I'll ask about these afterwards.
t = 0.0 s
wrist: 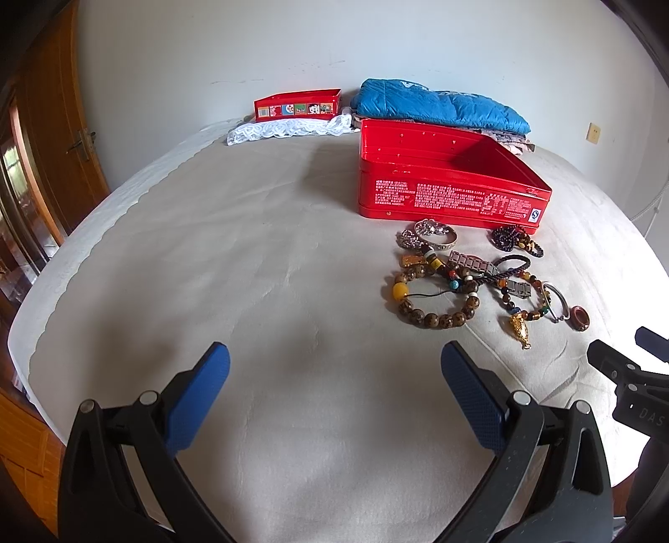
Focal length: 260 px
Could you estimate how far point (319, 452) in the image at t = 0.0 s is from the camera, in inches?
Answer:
The camera is separated from point (319, 452) in the image at t = 0.0 s by 4.9 inches.
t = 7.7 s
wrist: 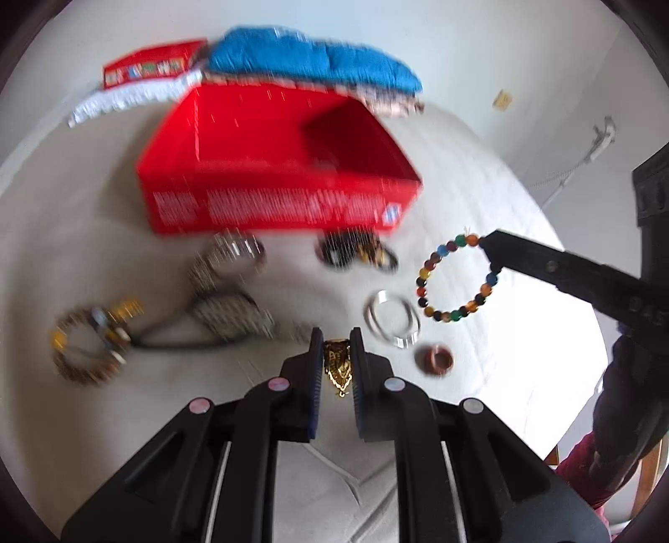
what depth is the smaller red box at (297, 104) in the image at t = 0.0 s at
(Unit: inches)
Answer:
Along the camera's viewing axis, the smaller red box at (297, 104) in the image at t = 0.0 s is 22.0 inches out.
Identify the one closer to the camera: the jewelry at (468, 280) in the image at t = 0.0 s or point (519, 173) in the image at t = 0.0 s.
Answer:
Of the two, the jewelry at (468, 280) in the image at t = 0.0 s and point (519, 173) in the image at t = 0.0 s, the one nearest the camera is the jewelry at (468, 280) in the image at t = 0.0 s.
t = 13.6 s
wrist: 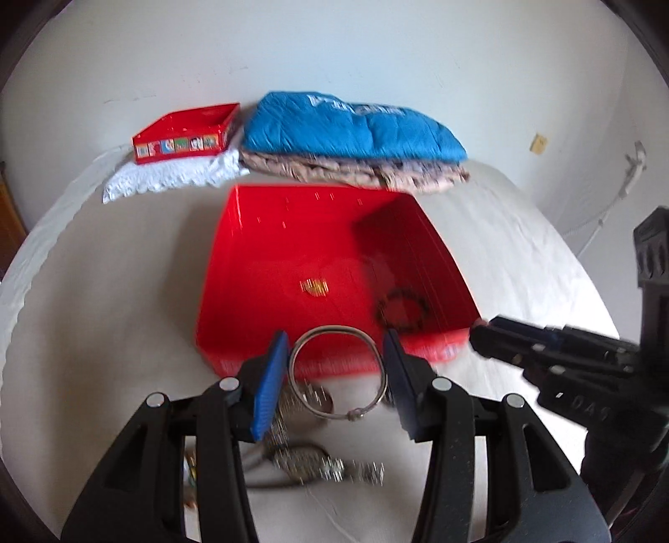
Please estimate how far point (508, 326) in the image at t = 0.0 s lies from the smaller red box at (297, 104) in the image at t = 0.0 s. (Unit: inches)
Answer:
The direct distance between point (508, 326) in the image at t = 0.0 s and the smaller red box at (297, 104) in the image at t = 0.0 s works out to 26.2 inches.
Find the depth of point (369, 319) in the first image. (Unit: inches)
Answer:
The distance from the camera to point (369, 319) in the first image comes out to 7.5 inches.
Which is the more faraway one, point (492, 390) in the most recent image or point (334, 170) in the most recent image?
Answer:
Comparing point (492, 390) in the most recent image with point (334, 170) in the most recent image, the object at greater depth is point (334, 170) in the most recent image.
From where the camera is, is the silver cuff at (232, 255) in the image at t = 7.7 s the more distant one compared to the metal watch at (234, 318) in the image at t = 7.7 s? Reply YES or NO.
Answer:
YES
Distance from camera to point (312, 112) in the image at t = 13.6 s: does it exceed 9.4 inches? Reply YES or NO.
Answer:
YES
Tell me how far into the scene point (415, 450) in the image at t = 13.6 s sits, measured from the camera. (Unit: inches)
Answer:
Along the camera's viewing axis, point (415, 450) in the image at t = 13.6 s is 7.4 inches out.
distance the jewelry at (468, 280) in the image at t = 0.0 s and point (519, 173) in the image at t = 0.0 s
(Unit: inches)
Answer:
The estimated distance from point (519, 173) in the image at t = 0.0 s to the jewelry at (468, 280) in the image at t = 0.0 s is 9.8 inches.
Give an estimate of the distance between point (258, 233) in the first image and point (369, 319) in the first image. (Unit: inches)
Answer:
The distance from point (258, 233) in the first image to point (369, 319) in the first image is 6.1 inches.
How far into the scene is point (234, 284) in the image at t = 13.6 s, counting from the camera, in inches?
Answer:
The camera is separated from point (234, 284) in the image at t = 13.6 s by 11.1 inches.
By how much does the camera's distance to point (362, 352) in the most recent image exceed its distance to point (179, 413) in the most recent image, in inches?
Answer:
How much farther point (362, 352) in the most recent image is than point (179, 413) in the most recent image from the camera: 5.0 inches.
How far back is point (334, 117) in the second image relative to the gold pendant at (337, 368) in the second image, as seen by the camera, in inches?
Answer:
The range offset of point (334, 117) in the second image beyond the gold pendant at (337, 368) in the second image is 9.1 inches.
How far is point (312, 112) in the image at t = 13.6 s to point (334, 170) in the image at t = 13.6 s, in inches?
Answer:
The segment joining point (312, 112) in the image at t = 13.6 s and point (334, 170) in the image at t = 13.6 s has a length of 5.4 inches.
